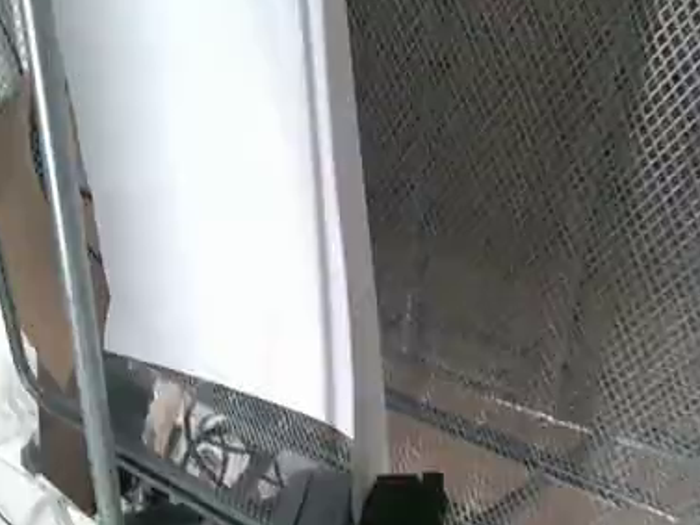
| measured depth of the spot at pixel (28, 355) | 40.8 centimetres |
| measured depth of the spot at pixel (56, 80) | 16.4 centimetres |
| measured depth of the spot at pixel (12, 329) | 38.1 centimetres |
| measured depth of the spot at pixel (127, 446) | 35.5 centimetres |
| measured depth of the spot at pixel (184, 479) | 33.3 centimetres |
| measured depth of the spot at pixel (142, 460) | 34.5 centimetres |
